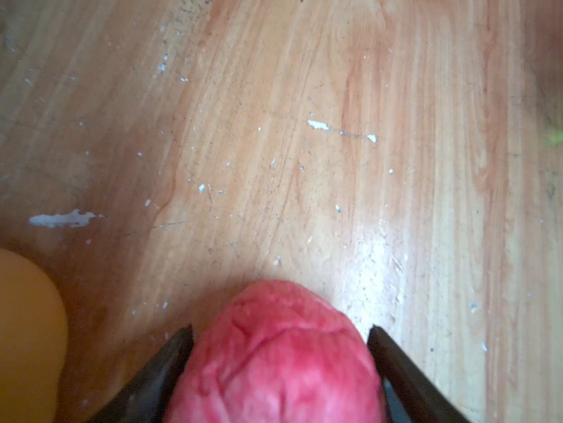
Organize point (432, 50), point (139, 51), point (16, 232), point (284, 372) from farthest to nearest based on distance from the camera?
point (432, 50) > point (139, 51) > point (16, 232) > point (284, 372)

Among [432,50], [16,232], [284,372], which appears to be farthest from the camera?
[432,50]

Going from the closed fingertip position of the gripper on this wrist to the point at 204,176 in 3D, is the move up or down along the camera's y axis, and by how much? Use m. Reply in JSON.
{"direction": "up", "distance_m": 0.065}

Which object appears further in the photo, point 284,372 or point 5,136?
point 5,136

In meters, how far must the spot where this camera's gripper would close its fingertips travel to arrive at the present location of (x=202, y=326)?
0.041

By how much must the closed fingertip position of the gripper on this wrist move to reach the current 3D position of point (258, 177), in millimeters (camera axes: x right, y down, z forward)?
(-12, -65, 33)

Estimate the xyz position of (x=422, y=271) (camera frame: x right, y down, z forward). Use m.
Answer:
(0.077, 0.030, 0.131)

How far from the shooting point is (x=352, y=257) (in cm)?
12.8

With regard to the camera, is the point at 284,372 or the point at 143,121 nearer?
the point at 284,372

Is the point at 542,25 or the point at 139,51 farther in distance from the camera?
the point at 542,25

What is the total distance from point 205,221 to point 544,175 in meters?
0.212

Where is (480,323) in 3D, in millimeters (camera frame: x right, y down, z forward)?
(107, 56, 129)

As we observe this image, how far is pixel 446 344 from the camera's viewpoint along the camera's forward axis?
0.125 m

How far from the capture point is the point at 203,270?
11.8 centimetres

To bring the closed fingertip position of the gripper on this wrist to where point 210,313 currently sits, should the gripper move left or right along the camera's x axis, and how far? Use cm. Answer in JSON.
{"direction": "left", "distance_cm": 3.4}

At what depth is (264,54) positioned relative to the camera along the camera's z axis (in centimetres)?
14.4

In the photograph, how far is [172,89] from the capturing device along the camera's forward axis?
13.3 cm

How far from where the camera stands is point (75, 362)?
4.13 inches

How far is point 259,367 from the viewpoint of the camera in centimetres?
6.6

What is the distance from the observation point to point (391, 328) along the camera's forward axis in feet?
0.405

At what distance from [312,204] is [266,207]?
0.025m

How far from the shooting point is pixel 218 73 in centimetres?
13.8

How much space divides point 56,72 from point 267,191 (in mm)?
131

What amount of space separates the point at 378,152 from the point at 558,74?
0.517ft

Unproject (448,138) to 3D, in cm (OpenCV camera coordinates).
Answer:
(10.5, -4.4, 14.8)

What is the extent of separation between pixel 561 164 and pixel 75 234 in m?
0.289

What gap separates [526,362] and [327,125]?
161mm
